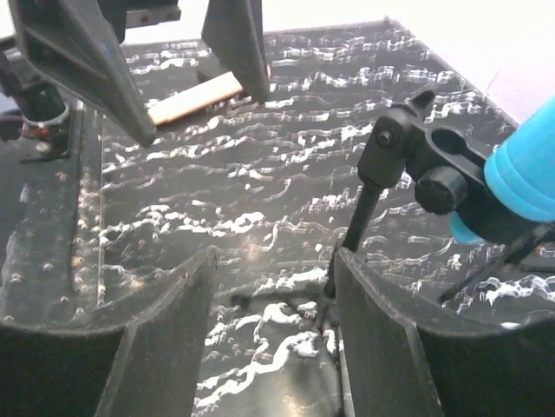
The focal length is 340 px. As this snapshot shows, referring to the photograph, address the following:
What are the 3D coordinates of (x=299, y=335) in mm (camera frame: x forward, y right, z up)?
(350, 22, -127)

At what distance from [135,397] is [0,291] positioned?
1.354ft

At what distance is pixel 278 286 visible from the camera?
1.264 ft

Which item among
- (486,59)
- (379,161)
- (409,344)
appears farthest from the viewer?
(486,59)

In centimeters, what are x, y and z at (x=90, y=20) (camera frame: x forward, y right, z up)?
(15.5, -8.6, 8.8)

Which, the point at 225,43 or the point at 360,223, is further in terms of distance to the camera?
the point at 225,43

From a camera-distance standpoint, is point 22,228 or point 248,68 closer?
point 248,68

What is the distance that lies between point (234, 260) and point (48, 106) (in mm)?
386

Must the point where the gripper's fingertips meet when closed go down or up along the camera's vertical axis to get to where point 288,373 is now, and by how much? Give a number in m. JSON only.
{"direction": "down", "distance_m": 0.136}

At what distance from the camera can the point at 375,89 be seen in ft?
2.139

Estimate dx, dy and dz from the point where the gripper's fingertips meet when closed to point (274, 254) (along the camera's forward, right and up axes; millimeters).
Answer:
(262, -3, -32)

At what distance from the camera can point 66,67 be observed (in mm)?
185

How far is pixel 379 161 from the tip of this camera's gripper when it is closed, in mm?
65

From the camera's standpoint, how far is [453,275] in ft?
1.316

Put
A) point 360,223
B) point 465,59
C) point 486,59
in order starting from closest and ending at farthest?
point 360,223 < point 486,59 < point 465,59

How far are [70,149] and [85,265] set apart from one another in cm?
21.9

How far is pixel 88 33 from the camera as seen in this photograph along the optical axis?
15.5 cm

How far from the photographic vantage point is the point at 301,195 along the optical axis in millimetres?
472

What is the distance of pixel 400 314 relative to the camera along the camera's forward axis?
0.079m

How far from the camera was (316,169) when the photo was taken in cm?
50.7

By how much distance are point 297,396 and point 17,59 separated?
1.763 ft

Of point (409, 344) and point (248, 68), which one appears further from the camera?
point (248, 68)

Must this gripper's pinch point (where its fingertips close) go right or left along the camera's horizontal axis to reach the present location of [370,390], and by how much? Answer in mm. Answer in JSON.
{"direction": "right", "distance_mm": 27}

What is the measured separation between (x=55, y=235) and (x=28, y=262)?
0.042 m

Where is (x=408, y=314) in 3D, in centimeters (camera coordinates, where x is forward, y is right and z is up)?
(7.8, 3.0, -2.4)

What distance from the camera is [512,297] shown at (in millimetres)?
385

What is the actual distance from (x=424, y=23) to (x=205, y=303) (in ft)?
2.919
